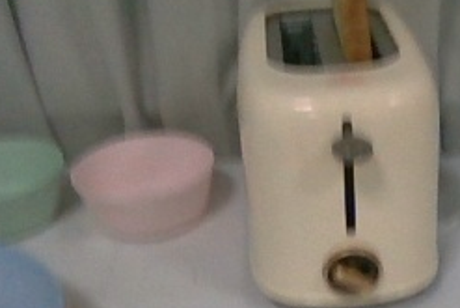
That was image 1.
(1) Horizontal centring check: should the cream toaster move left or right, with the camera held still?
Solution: left
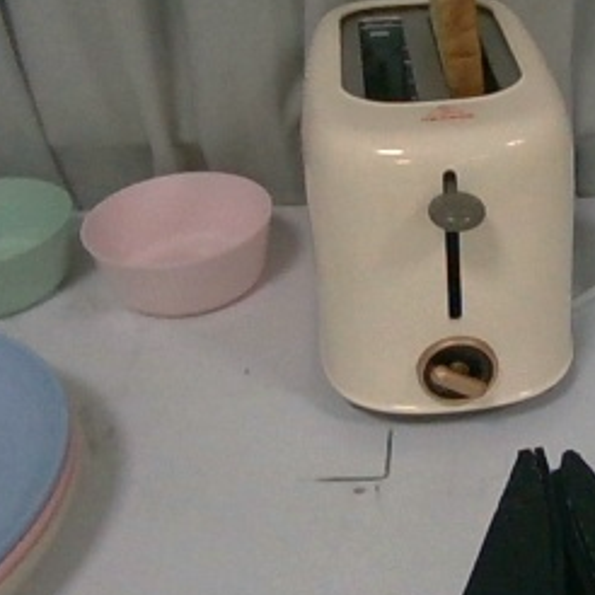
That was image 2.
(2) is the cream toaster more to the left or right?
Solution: right
